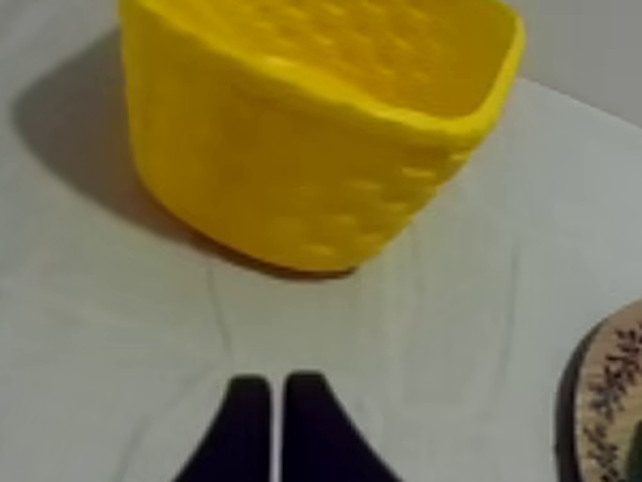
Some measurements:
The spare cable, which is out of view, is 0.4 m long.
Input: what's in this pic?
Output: A yellow textured basket-like container sits on a pale surface, with dark gripper fingers at the bottom and part of a round patterned object at the right edge.
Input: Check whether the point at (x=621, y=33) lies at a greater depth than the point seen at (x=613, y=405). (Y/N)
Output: Y
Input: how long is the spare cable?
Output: The spare cable is 0.4 m long.
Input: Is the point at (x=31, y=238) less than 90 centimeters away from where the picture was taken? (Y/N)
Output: Y
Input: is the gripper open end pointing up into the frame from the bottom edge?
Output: Yes, the dark gripper tips come up from the bottom edge.
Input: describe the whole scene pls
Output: A wrist camera looks down at a whitish, slightly wrinkled surface with a yellow bumpy-walled container near the top, casting a shadow to its left. Two dark gripper fingers are close together at the bottom. At the right edge, part of a rounded tan item with dark markings and a bit of green is visible.
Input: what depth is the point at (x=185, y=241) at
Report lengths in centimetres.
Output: about 42.4 centimeters
